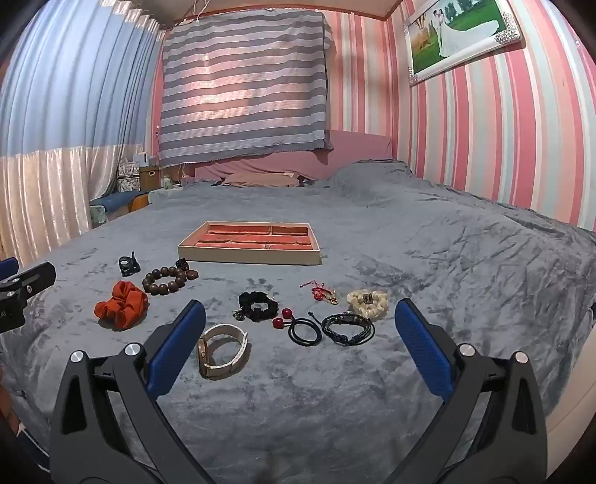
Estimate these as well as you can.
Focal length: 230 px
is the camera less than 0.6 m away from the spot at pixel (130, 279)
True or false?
true
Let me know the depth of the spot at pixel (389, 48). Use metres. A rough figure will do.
about 1.8 m
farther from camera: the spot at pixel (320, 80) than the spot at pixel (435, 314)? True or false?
true
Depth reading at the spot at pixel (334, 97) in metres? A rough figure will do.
about 2.1 m
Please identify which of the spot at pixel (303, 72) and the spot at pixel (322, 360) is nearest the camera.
the spot at pixel (322, 360)
